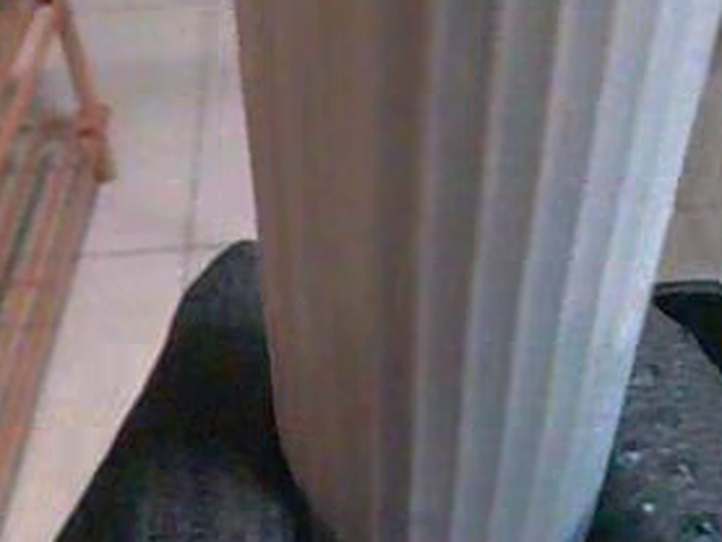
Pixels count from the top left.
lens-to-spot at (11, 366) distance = 102.6 centimetres
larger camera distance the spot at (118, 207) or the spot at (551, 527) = the spot at (118, 207)
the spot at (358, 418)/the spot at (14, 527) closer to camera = the spot at (358, 418)
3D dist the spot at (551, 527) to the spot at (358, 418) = 1.5 centimetres
